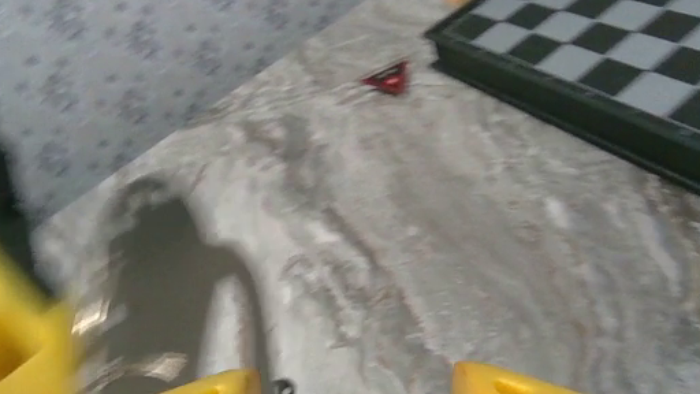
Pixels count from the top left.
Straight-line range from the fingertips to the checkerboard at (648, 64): 43.7cm.
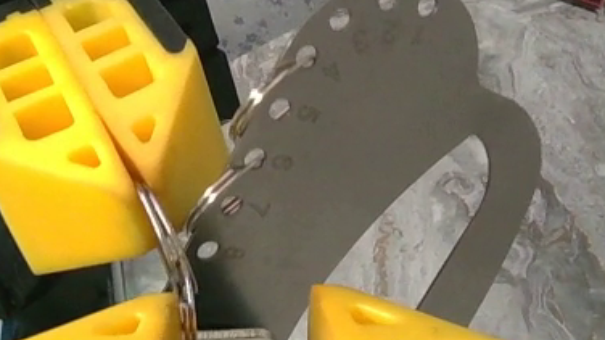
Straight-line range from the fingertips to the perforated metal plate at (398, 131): 4.7cm.
